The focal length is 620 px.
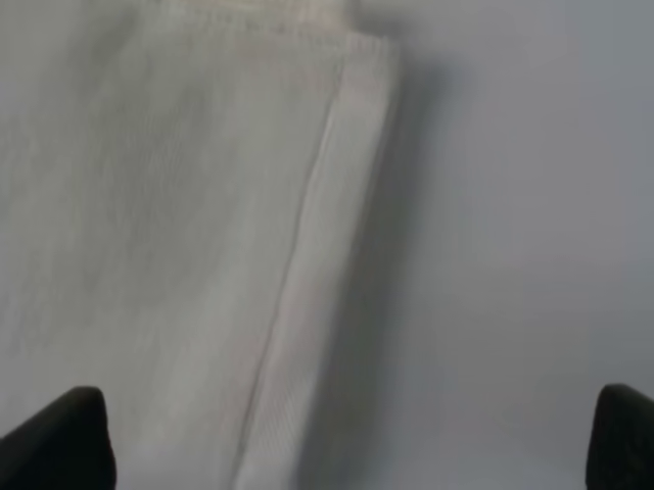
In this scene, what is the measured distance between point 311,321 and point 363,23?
0.107m

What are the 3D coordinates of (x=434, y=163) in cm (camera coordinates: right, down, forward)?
(3.8, -3.0, 22.4)

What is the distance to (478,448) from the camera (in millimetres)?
226

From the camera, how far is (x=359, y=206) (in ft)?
0.726

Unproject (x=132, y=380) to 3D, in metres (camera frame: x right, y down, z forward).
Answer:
(-0.068, 0.046, 0.215)

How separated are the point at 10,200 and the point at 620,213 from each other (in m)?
0.215

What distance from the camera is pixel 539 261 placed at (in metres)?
0.227

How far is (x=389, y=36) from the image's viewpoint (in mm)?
223

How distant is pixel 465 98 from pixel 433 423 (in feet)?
0.385

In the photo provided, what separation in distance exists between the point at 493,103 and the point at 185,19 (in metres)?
0.112

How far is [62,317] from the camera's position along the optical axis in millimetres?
214

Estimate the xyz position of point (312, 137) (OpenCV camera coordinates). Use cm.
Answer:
(-0.6, -3.9, 21.9)

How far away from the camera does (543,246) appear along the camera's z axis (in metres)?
0.227

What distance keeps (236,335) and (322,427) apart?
0.045 meters

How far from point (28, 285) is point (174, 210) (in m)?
0.055

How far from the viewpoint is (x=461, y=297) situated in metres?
0.225

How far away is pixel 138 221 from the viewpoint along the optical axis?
215 millimetres

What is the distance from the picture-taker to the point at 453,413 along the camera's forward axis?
22.5 centimetres
